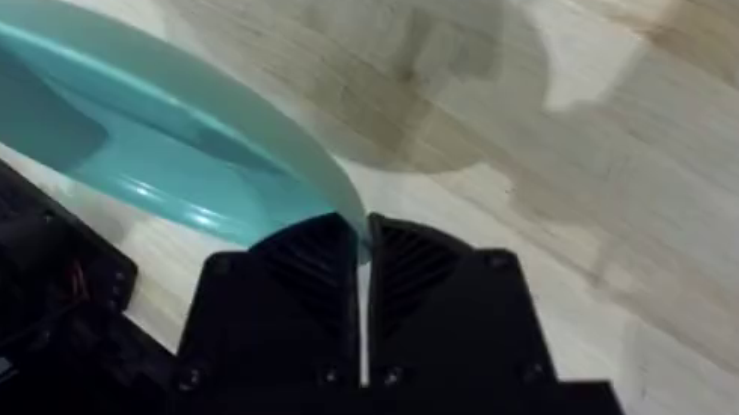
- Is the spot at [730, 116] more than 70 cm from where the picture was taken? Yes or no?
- no
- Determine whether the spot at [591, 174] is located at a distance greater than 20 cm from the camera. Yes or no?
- yes
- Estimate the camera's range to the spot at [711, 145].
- 29.9 cm
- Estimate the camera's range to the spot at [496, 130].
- 34.0 cm
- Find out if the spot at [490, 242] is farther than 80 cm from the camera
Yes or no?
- no
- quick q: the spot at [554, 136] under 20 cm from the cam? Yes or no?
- no
